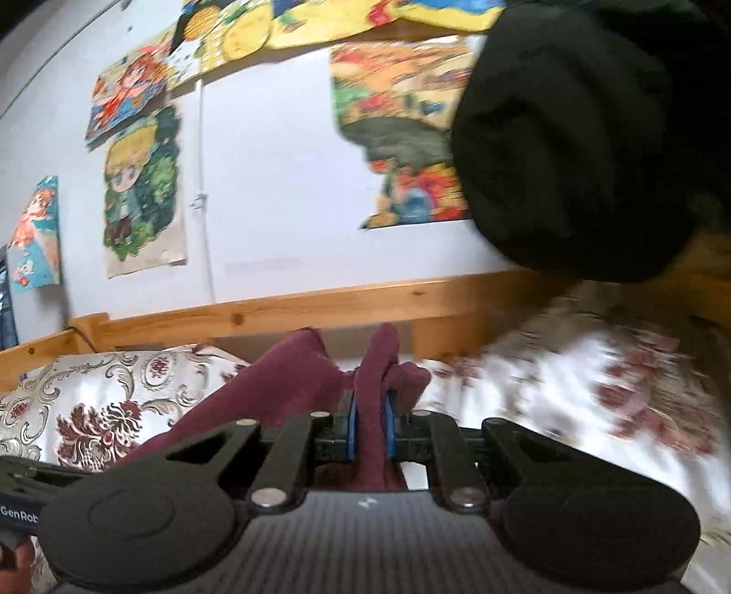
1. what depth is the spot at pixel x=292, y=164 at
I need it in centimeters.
54.6
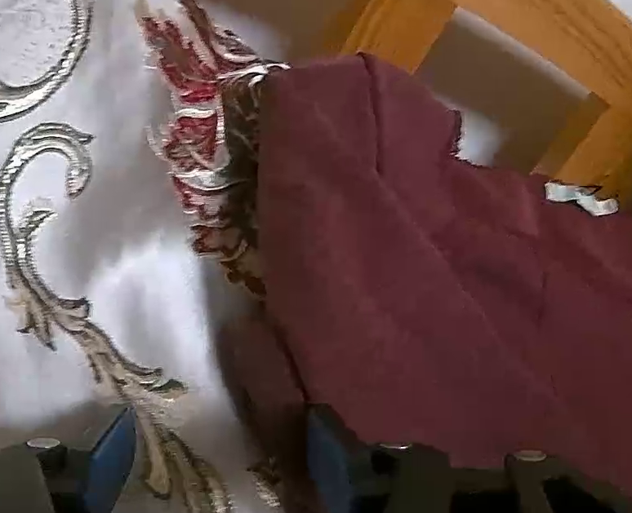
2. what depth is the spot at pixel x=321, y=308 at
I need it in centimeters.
19.4
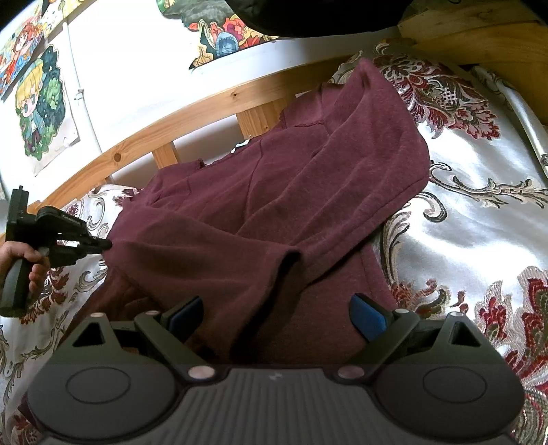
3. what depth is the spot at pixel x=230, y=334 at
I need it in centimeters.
13.8
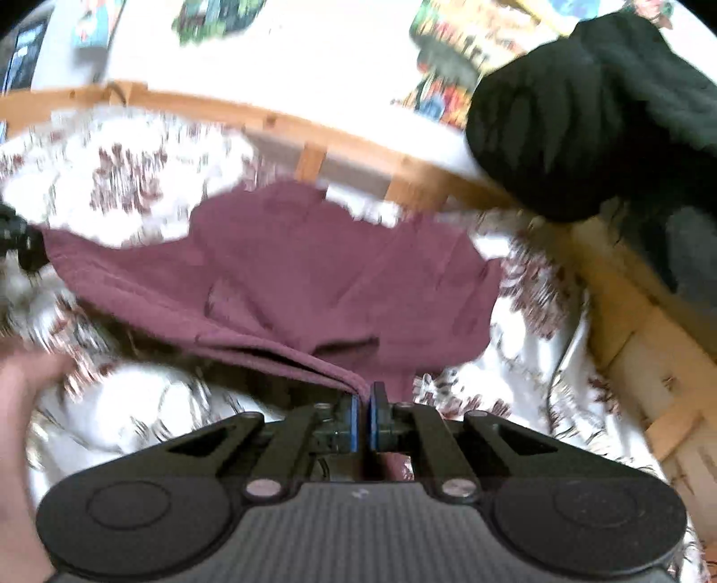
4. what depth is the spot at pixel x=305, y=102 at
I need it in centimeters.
62.0
